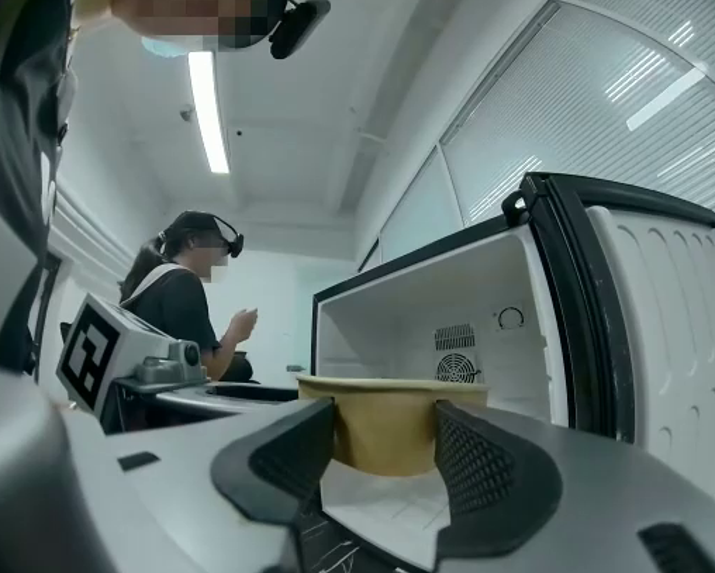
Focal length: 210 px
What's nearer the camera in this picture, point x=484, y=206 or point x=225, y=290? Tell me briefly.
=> point x=484, y=206
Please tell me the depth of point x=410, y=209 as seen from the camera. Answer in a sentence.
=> The camera is 1.6 m from point x=410, y=209.
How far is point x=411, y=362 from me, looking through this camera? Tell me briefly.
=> 0.5 m or so.
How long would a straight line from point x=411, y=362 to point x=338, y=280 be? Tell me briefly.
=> Just about 2.5 m.
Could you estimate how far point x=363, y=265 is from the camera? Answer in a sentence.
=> The camera is 2.8 m from point x=363, y=265.
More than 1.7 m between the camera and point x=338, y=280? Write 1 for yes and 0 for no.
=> 1
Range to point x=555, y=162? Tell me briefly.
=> Estimated at 0.5 m.
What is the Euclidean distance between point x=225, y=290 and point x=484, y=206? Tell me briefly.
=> Around 2.8 m.
